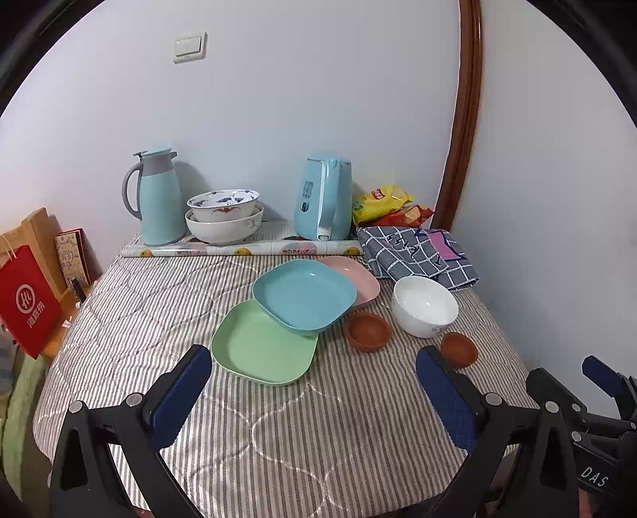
The distance from the camera to pixel <313, 234> is 0.569 m.
The camera depth at pixel <453, 338> is 0.354 m.
A straight line from pixel <313, 234> to pixel <427, 143> would be 0.471 m long.
distance from pixel <453, 338> to pixel <260, 450> is roughly 0.336 m
The distance from the camera to pixel <467, 418> comes out to 0.060 m.
Depth-wise, pixel <427, 143> exceeds pixel <260, 450> by 0.392 m.
Pixel <254, 226> lies at roughly 0.534 m from the camera.
